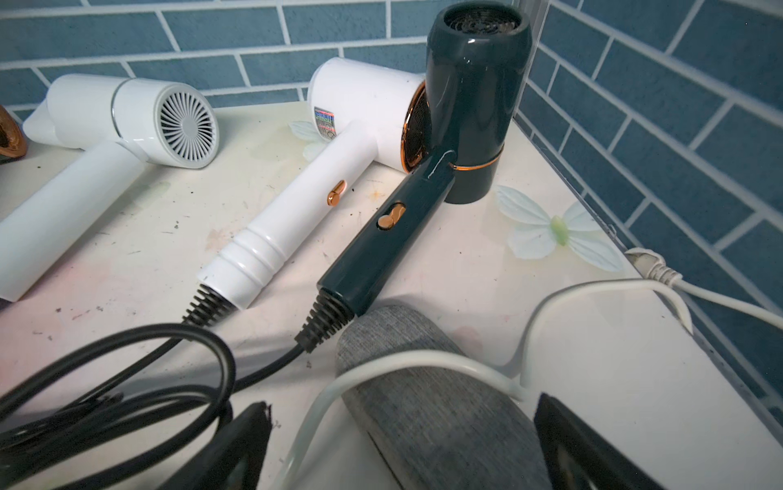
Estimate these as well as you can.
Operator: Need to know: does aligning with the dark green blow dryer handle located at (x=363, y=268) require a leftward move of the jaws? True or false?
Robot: true
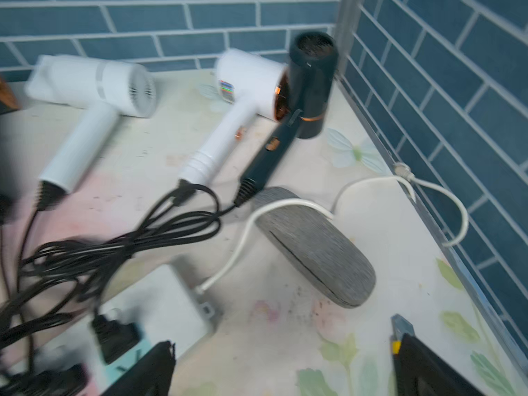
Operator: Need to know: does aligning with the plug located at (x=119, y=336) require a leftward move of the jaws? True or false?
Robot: true
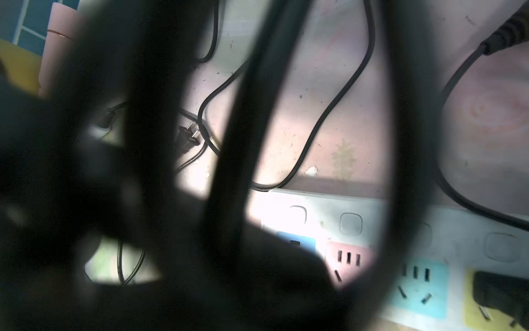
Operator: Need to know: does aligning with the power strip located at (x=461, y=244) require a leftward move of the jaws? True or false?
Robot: false
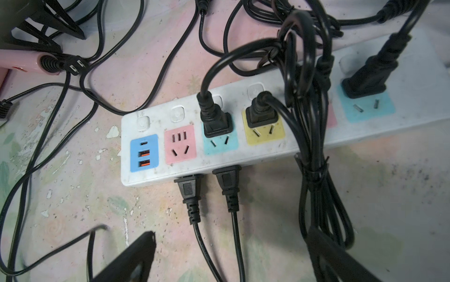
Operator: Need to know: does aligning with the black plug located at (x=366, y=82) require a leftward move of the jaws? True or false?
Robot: false
